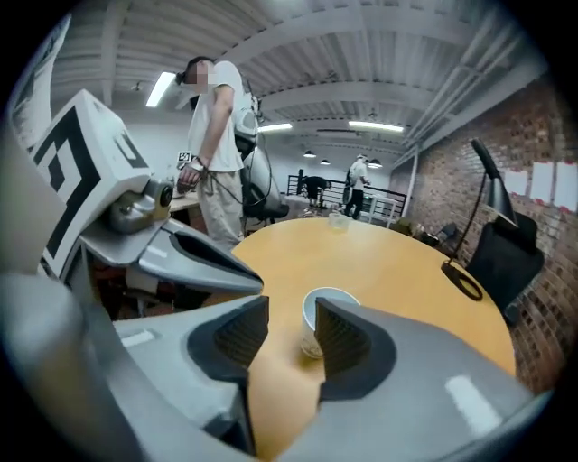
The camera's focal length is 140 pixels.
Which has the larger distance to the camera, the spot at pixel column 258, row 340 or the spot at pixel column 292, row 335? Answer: the spot at pixel column 292, row 335
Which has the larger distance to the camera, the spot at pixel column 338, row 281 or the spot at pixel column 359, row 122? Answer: the spot at pixel column 359, row 122
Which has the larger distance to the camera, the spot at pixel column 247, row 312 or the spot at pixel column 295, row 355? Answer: the spot at pixel column 295, row 355
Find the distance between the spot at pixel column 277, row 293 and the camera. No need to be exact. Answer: ~26 centimeters
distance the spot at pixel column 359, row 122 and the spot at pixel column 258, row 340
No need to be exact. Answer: ~375 centimeters
